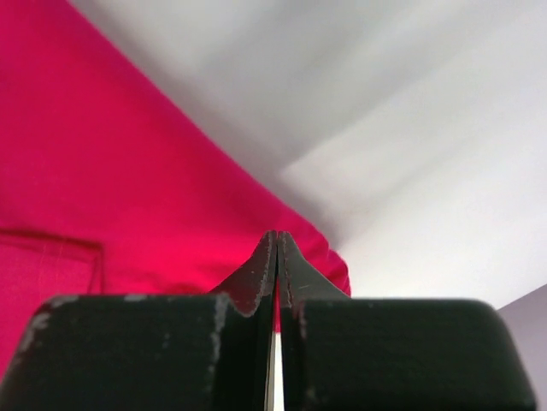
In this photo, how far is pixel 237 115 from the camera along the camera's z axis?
5.92 inches

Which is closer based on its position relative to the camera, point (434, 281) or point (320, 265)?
point (320, 265)

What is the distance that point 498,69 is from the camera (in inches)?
6.62

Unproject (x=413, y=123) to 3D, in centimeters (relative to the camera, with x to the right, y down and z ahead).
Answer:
(7.1, -4.4, 17.5)

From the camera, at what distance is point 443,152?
0.19 metres

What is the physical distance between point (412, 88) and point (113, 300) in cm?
16.7

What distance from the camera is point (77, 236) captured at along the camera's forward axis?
14.9 cm

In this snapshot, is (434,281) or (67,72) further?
(434,281)

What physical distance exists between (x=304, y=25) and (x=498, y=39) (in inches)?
3.85

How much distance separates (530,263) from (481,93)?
0.20 metres

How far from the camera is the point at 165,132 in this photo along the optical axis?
0.14 metres

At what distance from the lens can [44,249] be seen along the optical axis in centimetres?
14.7

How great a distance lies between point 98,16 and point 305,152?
0.335 ft

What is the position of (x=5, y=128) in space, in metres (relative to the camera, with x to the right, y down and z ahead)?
(-0.097, -0.028, 0.118)

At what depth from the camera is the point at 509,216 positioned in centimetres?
24.3

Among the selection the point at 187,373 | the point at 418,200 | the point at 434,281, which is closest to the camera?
the point at 187,373

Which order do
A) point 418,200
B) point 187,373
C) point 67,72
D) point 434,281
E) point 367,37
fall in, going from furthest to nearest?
point 434,281
point 418,200
point 367,37
point 67,72
point 187,373

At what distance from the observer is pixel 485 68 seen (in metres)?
0.17

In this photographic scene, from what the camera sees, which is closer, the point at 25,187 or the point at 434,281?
the point at 25,187

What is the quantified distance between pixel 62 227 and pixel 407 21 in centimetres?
17.5

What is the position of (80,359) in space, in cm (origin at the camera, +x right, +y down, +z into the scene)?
(-2.1, 1.6, 3.4)

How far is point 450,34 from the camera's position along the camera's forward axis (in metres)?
0.15

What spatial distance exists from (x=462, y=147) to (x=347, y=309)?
193mm
